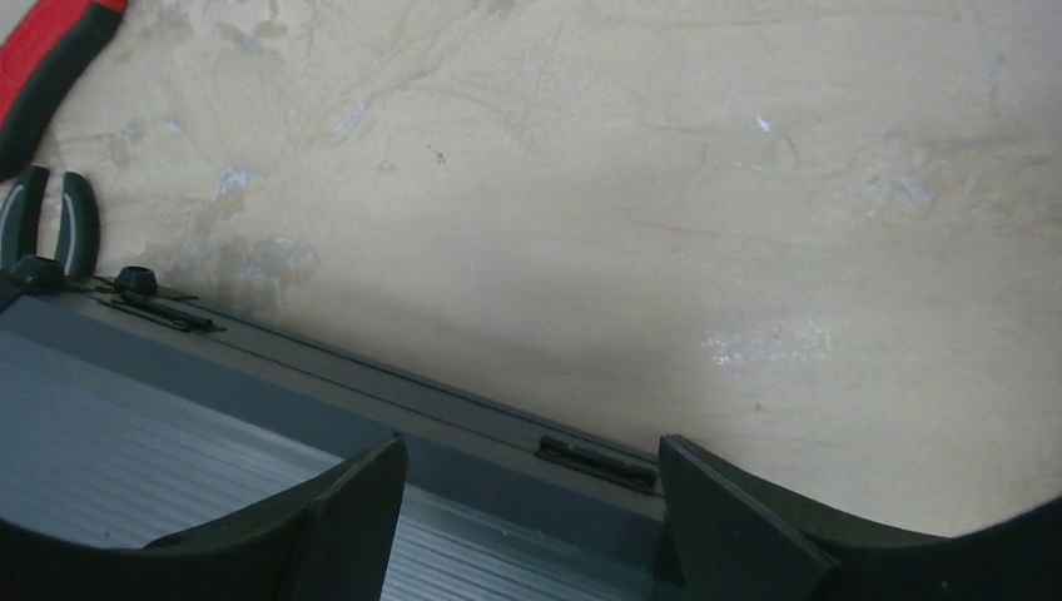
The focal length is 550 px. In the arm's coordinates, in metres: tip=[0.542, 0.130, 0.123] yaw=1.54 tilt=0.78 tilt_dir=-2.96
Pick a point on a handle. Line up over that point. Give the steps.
Handle: pixel (68, 28)
Spot straight below the gripper: (579, 392)
Gap right in the picture ≈ -0.260 m
Gap up in the picture ≈ 0.184 m
Picture right, in the arm's axes = (cos(yaw), sin(yaw)) = (cos(1.54), sin(1.54)) = (0.031, 1.000)
Picture up, in the arm's axes = (-sin(yaw), cos(yaw)) = (-1.000, 0.031)
Move = gap right × picture right + gap up × picture up = -0.260 × (0.031, 1.000) + 0.184 × (-1.000, 0.031) = (-0.192, -0.254) m
New position = tip + move = (0.542, 0.130) + (-0.192, -0.254) = (0.350, -0.124) m
Length of the move = √((-0.192)² + (-0.254)²) = 0.318 m
Lined up to begin with (within 0.02 m)? 0.318 ≥ 0.02, so no
